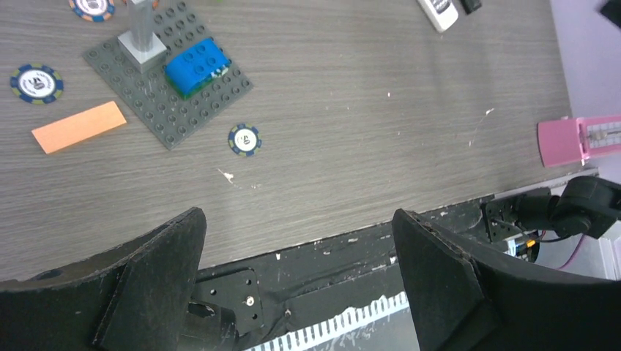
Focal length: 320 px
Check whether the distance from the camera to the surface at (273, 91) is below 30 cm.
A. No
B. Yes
A
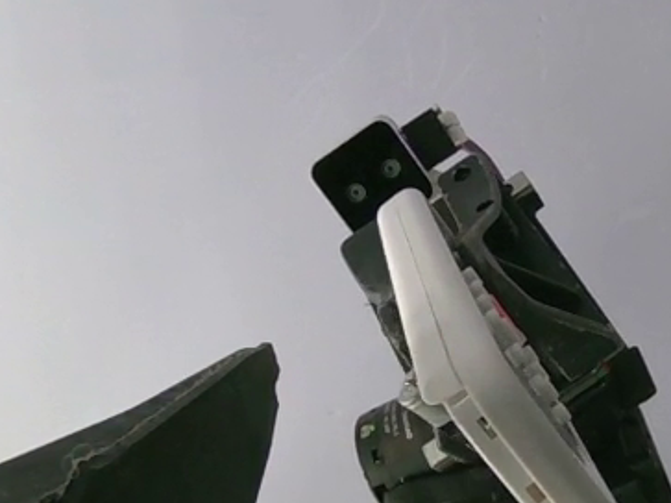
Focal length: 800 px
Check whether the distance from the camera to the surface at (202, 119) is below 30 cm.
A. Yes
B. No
B
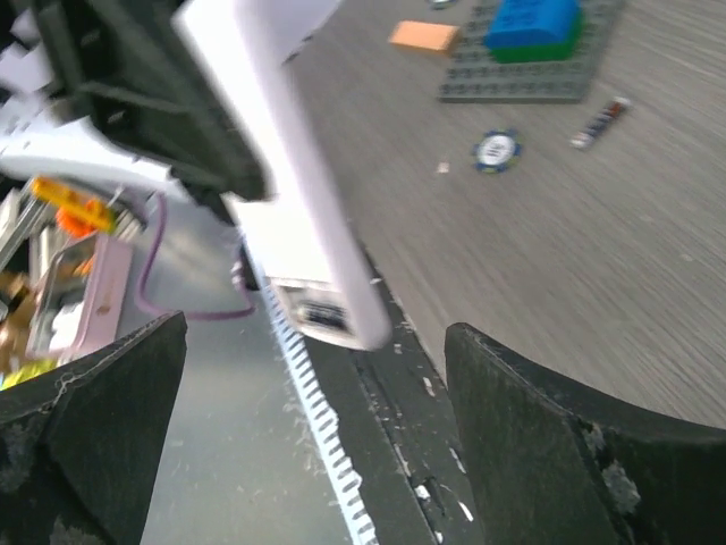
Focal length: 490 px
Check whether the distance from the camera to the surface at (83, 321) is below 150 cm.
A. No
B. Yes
B
